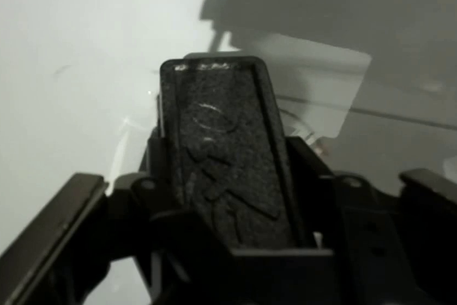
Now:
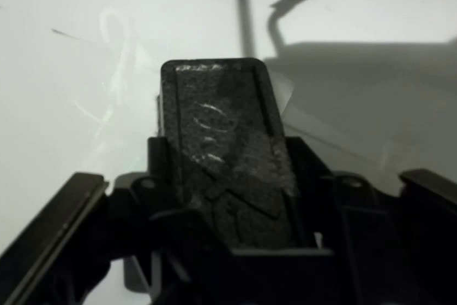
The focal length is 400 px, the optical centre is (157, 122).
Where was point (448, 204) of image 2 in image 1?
on the gripper
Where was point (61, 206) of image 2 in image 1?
on the gripper
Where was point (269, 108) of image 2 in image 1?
on the gripper
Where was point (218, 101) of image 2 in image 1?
moved
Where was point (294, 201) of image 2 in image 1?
on the gripper
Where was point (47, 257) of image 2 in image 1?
on the gripper
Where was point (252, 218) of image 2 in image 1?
moved
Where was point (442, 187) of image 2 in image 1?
on the gripper
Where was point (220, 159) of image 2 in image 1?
moved
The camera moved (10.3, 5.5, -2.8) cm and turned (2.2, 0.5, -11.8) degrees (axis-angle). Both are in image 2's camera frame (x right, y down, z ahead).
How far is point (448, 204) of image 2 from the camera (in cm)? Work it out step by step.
In image 1: it moves with the camera, so can't triangulate
Depth ~ 11.1 cm
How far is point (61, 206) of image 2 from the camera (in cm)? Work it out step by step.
In image 1: it moves with the camera, so can't triangulate
Depth ~ 11.1 cm
